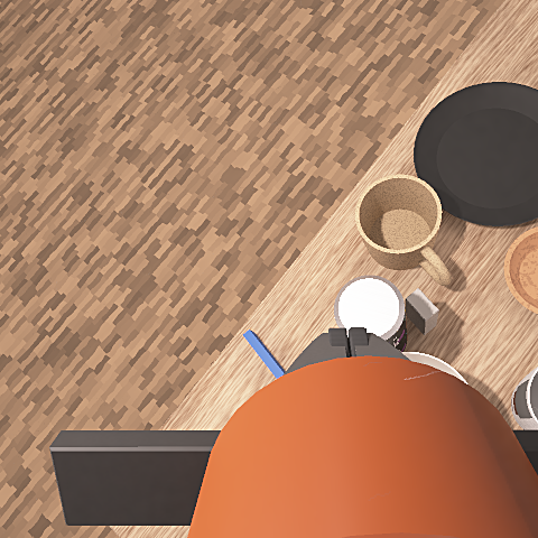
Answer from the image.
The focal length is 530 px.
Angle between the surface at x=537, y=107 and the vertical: 64 deg
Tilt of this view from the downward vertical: 23 deg
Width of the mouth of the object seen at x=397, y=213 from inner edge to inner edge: 7.1 cm
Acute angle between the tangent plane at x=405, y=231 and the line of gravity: 90 deg
